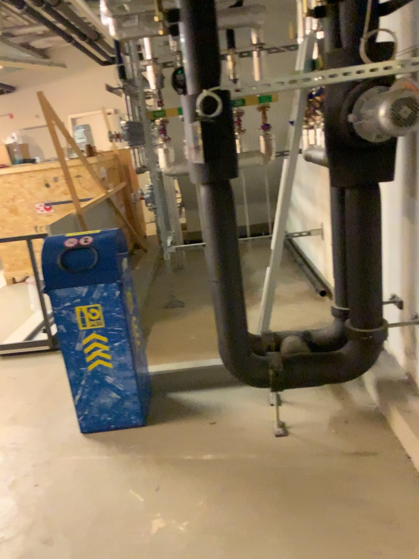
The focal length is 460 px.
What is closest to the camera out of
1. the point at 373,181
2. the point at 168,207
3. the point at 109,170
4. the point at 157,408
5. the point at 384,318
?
the point at 373,181

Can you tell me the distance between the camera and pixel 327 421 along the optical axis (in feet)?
7.85

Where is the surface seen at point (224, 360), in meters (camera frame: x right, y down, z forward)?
(0.08, 0.43, 2.25)

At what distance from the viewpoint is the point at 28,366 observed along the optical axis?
3.45m

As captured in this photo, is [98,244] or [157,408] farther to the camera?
[157,408]

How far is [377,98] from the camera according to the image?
1608 millimetres

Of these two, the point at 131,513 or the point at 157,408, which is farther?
the point at 157,408

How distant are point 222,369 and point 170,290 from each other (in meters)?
1.96

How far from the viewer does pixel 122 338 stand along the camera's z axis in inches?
94.2

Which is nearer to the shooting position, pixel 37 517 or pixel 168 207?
pixel 37 517

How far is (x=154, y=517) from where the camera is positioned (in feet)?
6.31

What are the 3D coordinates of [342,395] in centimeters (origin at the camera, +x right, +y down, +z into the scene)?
(75, 68, 256)

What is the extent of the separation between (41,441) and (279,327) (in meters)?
1.85

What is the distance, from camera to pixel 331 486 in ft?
6.44

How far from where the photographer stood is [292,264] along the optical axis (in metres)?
4.80

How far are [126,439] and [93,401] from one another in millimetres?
267

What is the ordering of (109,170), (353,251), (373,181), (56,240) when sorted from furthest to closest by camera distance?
(109,170) → (56,240) → (353,251) → (373,181)

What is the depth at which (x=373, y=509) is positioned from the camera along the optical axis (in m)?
1.83

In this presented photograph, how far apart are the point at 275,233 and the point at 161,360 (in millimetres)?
1171

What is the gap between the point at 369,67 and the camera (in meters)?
1.70

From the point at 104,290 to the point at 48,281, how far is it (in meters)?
0.29

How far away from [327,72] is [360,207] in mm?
603

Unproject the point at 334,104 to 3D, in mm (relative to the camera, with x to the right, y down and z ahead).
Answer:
(527, -708, 1933)
